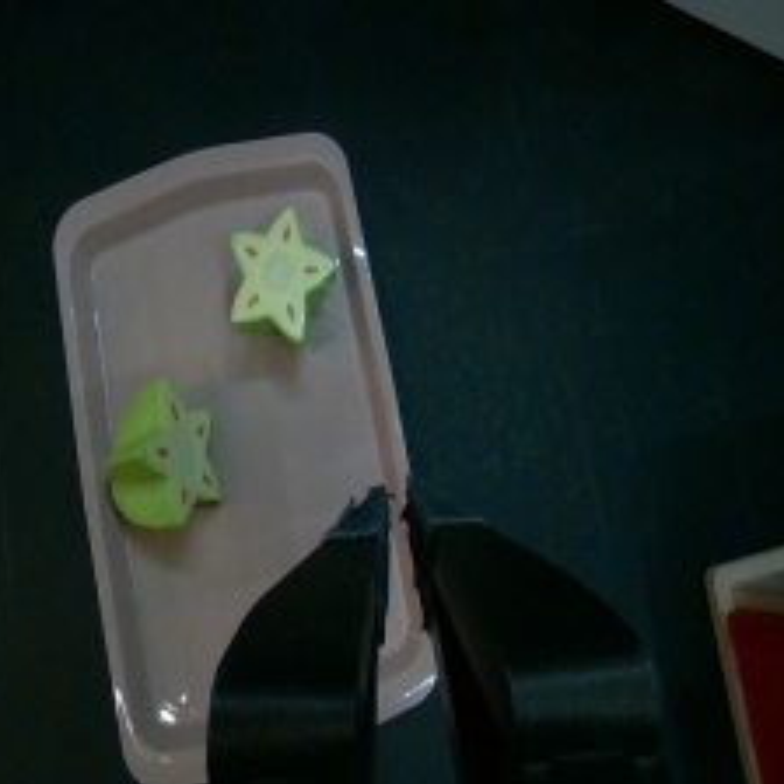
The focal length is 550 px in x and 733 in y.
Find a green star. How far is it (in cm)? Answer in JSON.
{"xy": [281, 274], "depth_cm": 24.2}
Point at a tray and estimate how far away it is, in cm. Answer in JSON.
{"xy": [148, 274], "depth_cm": 27.1}
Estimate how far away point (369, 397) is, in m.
0.27
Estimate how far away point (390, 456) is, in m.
0.26
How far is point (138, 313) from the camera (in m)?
0.27
